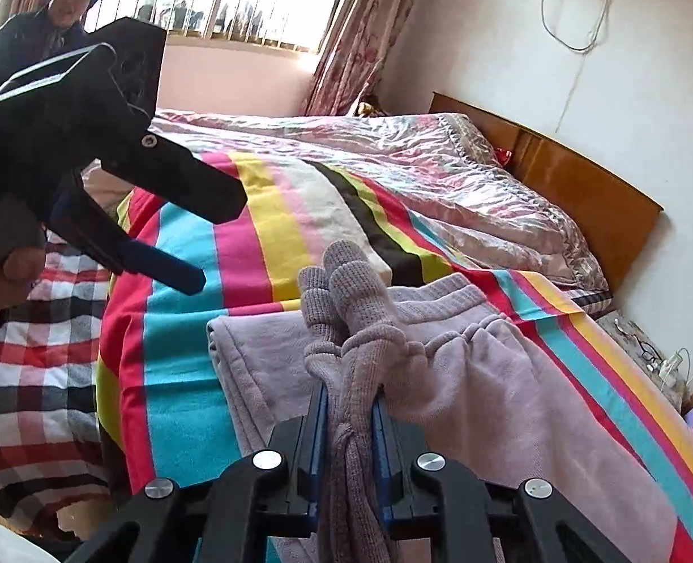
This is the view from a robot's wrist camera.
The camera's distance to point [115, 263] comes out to 17.9 cm.
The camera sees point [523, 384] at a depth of 19.6 cm.
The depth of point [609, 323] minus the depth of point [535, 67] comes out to -39.7 cm.
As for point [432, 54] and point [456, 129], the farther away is point [432, 54].
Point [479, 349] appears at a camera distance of 21.2 cm.
